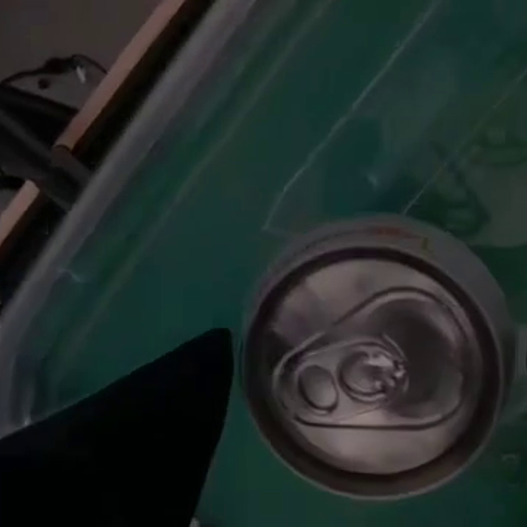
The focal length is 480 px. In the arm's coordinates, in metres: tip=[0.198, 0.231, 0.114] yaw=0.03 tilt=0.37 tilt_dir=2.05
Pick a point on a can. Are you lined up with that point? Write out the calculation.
Can: at (379, 346)
Spot straight below the gripper: (377, 351)
Gap right in the picture ≈ 0.001 m
Gap up in the picture ≈ 0.004 m
Picture right, in the arm's axes = (cos(yaw), sin(yaw)) = (cos(0.03), sin(0.03)) = (1.000, 0.030)
Picture up, in the arm's axes = (-sin(yaw), cos(yaw)) = (-0.030, 1.000)
Move = gap right * picture right + gap up * picture up = 0.001 * (1.000, 0.030) + 0.004 * (-0.030, 1.000) = (0.001, 0.004) m
Goal = tip + move = (0.198, 0.231) + (0.001, 0.004) = (0.199, 0.235) m
Length of the move = sqrt(0.001^2 + 0.004^2) = 0.004 m
Lined up (within 0.02 m)? 0.004 < 0.02, so yes
